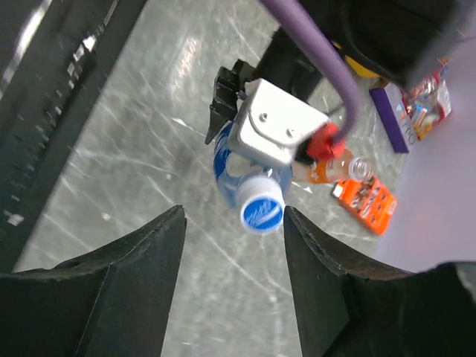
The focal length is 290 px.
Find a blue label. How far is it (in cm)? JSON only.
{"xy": [263, 213], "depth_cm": 17.9}
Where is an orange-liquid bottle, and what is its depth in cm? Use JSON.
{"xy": [346, 166], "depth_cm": 36.9}
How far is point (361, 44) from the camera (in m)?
0.204
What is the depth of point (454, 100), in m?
0.746
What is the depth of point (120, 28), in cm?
40.6
